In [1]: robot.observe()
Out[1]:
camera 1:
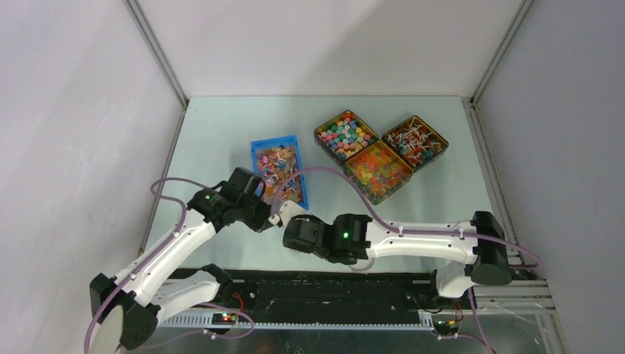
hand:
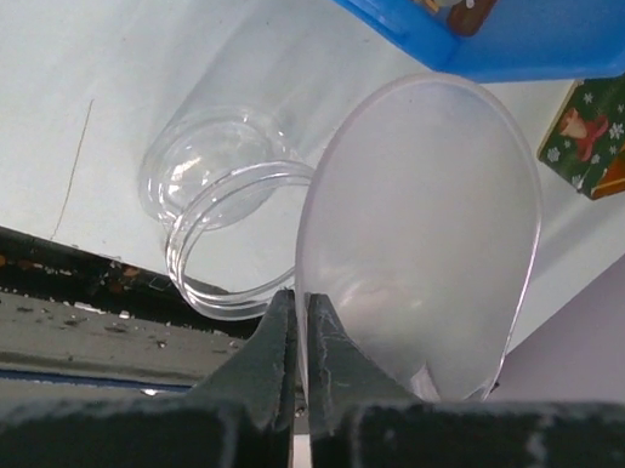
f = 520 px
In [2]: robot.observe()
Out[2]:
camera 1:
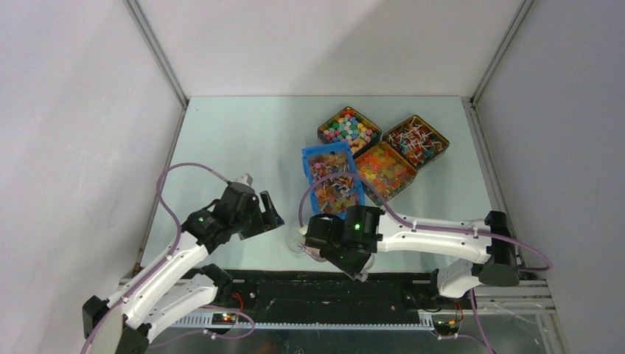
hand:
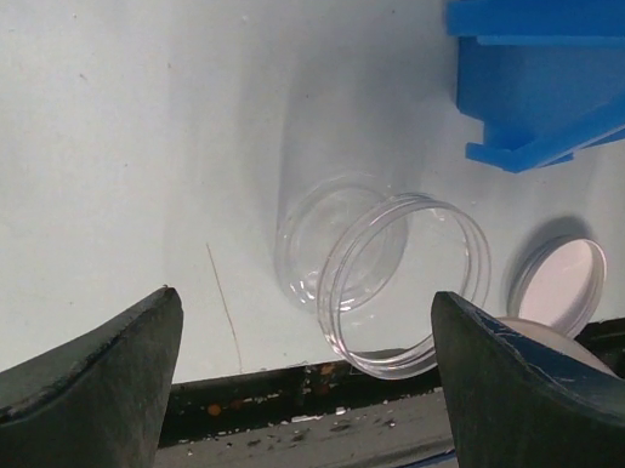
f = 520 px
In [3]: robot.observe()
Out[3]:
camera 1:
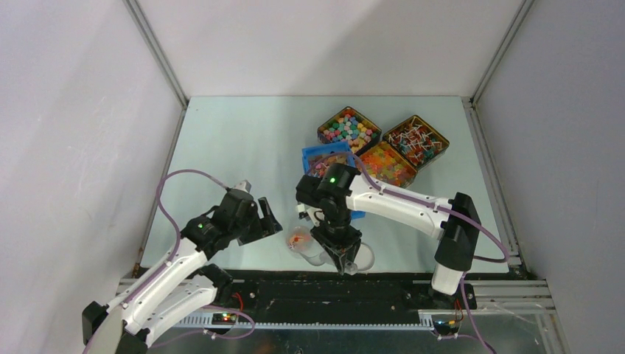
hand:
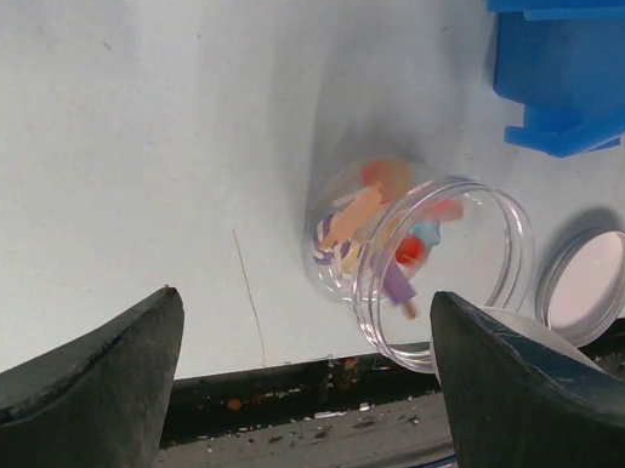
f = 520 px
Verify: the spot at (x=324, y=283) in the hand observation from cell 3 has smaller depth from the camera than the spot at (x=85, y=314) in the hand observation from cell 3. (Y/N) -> N.
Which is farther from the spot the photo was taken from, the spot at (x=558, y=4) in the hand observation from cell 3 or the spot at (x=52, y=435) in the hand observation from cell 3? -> The spot at (x=558, y=4) in the hand observation from cell 3, it's more distant.
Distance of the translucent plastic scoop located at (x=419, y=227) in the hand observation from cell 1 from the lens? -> Estimated at 159 millimetres.
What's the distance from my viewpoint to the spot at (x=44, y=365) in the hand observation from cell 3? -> Around 91 millimetres.
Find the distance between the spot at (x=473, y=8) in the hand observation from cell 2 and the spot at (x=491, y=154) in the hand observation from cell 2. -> Estimated: 66 millimetres.
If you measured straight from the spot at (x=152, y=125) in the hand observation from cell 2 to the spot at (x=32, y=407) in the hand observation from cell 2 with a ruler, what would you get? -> Estimated: 159 millimetres.
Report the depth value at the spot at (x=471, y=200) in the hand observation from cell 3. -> It's roughly 285 millimetres from the lens.
